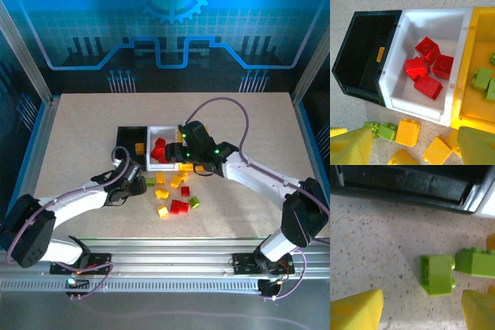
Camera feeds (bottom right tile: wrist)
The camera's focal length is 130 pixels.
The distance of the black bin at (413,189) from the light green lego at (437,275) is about 67 mm.
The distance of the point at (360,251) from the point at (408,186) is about 72 mm.
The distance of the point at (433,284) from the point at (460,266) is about 40 mm.
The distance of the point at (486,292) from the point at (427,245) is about 85 mm.
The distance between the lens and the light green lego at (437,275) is 103 mm.
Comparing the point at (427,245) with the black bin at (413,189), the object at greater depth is the point at (427,245).
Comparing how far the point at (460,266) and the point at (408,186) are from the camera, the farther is the point at (460,266).
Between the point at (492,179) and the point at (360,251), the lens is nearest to the point at (492,179).
